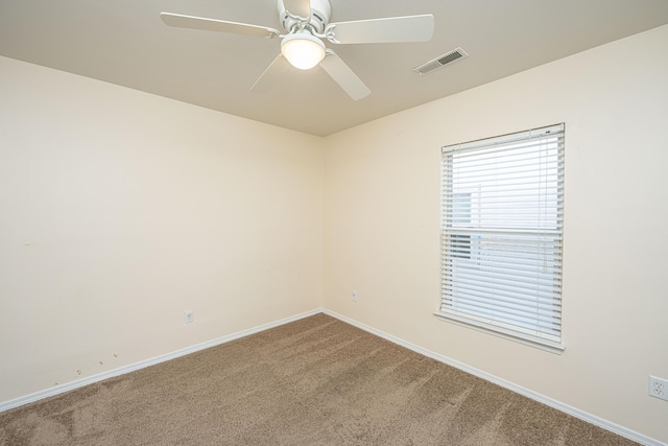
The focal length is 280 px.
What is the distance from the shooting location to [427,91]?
2441 millimetres

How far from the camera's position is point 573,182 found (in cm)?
191

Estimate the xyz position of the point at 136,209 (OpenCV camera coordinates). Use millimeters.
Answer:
(-1748, -120, 2473)

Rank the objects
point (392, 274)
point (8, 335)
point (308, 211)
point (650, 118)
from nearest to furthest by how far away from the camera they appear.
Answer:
point (650, 118)
point (8, 335)
point (392, 274)
point (308, 211)

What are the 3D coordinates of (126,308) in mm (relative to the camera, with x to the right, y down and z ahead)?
(-1799, 743, 2430)

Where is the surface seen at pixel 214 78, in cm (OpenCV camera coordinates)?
(-96, -115, 224)

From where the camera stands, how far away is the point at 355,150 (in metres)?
3.43

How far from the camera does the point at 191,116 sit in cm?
275

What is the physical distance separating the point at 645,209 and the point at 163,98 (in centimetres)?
371

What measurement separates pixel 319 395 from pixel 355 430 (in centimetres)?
42

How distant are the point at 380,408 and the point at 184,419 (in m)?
1.33

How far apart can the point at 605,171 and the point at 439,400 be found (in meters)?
1.91

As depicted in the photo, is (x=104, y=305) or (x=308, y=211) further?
(x=308, y=211)

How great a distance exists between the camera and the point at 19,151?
2.01 metres

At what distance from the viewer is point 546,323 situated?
2.06 metres

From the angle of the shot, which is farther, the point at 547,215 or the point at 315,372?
the point at 315,372

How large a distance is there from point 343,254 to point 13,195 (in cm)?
297

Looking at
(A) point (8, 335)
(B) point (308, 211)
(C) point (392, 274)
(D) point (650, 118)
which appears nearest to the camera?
(D) point (650, 118)

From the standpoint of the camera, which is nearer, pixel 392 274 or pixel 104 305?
pixel 104 305

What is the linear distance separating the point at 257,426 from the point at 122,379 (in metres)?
1.34

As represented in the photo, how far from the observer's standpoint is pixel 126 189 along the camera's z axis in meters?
2.42

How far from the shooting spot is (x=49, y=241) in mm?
2115

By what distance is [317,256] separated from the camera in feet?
12.7
